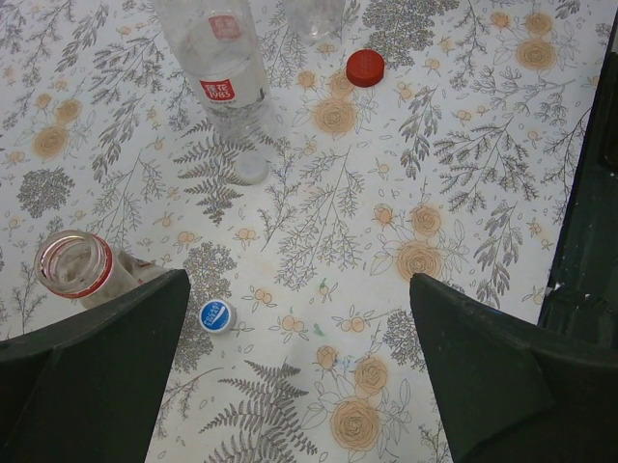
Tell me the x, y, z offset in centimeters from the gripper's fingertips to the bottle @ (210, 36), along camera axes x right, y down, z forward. (-6.2, -15.8, 11.4)
